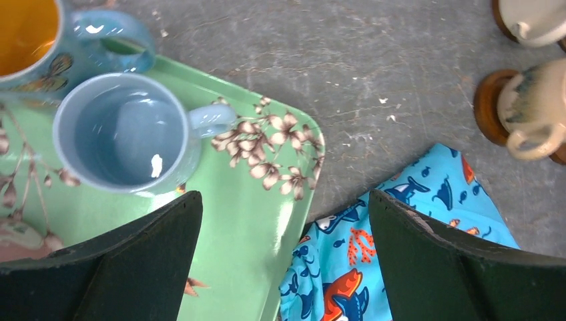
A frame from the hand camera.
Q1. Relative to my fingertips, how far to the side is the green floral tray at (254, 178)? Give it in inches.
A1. 1.3in to the left.

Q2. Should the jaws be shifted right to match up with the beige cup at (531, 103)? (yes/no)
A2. Yes.

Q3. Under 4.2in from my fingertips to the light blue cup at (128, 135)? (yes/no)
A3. No.

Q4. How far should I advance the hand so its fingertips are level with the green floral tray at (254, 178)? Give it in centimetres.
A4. 10.6cm.

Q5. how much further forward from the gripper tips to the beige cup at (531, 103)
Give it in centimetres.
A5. 18.1cm.

